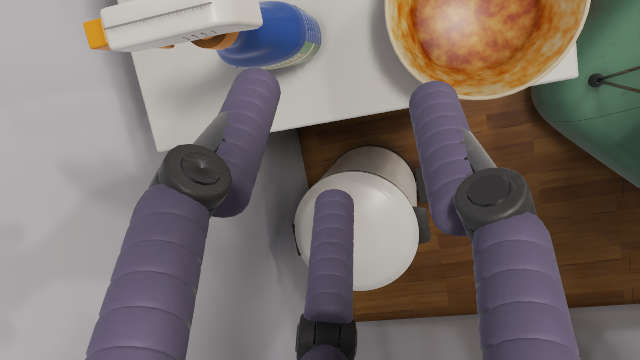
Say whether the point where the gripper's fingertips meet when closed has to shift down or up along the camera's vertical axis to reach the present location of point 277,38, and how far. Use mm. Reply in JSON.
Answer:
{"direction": "up", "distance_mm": 105}

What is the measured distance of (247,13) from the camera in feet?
0.847

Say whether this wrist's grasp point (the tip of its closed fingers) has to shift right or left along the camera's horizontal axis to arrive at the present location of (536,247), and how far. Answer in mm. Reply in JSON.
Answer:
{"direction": "right", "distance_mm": 31}

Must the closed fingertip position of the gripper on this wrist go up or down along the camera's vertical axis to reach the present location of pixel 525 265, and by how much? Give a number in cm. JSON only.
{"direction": "down", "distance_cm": 2.1}

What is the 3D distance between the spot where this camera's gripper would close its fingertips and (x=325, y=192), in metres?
0.025

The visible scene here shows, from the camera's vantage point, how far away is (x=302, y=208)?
874mm

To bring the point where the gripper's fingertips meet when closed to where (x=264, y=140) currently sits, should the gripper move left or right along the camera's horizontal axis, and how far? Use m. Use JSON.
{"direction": "left", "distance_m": 0.019}

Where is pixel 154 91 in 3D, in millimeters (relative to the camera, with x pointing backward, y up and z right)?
(-498, 100, -187)

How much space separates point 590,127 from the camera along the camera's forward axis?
2.941ft

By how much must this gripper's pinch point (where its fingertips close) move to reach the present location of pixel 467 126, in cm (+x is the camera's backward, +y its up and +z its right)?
(2.1, 0.7, 3.1)

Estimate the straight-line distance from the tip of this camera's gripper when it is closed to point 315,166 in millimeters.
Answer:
1103

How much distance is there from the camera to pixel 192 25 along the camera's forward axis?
24.4 cm

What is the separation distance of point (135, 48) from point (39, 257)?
22.9cm

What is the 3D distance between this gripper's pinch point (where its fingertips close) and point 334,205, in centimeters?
2.3

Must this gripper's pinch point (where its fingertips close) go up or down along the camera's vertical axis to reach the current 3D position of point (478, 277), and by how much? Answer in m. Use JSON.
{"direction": "down", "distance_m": 0.024}

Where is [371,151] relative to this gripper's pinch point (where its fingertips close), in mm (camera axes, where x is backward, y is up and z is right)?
(-956, 64, 121)

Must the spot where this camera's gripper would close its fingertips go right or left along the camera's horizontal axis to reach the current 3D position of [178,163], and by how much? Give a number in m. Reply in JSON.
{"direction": "left", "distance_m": 0.032}

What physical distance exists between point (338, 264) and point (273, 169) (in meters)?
0.866

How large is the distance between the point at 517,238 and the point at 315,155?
3.781 ft

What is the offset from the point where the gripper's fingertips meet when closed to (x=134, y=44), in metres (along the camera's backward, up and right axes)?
(-0.123, 0.071, -0.112)
